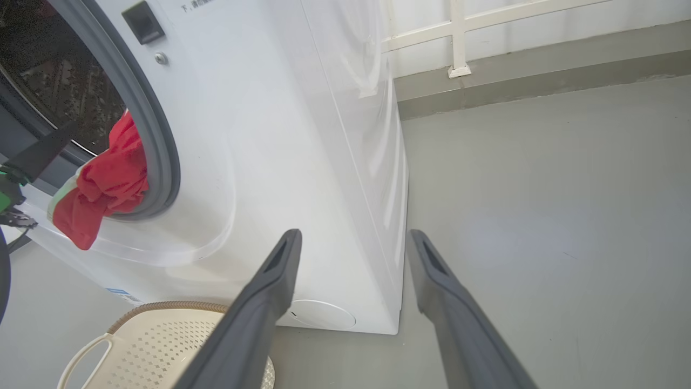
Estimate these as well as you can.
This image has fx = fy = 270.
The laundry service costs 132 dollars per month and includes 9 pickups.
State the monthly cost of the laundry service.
132 dollars
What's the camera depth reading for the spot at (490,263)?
around 46.7 cm
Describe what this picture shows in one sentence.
A white front-loading machine stands on a grey floor with a red cloth hanging out of its round opening, a cream basket below it, and two dark gripper fingers in the foreground.
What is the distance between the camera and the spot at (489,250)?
around 48.5 cm
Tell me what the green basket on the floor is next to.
The basket is cream rather than green, and it is next to the white front-loading machine.
